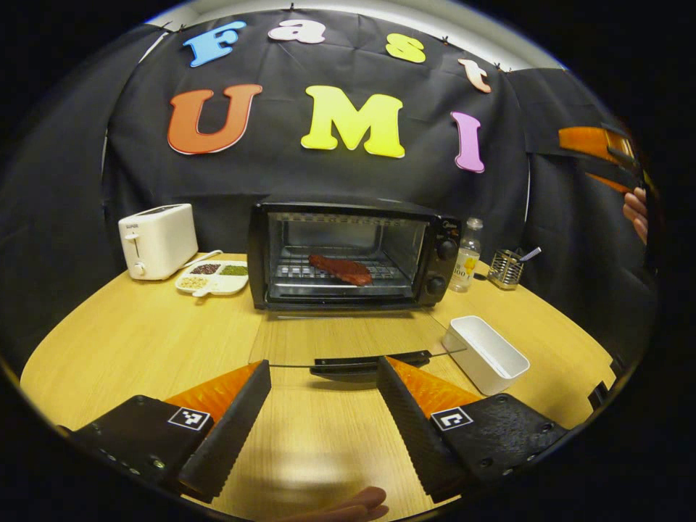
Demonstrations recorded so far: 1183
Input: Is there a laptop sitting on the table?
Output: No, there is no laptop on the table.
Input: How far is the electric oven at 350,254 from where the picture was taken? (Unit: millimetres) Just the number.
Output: 539
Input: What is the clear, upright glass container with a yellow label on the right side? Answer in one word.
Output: Bottle
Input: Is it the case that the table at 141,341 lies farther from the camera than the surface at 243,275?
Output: No
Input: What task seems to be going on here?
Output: Handling food in an oven
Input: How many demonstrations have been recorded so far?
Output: 1183 demonstrations
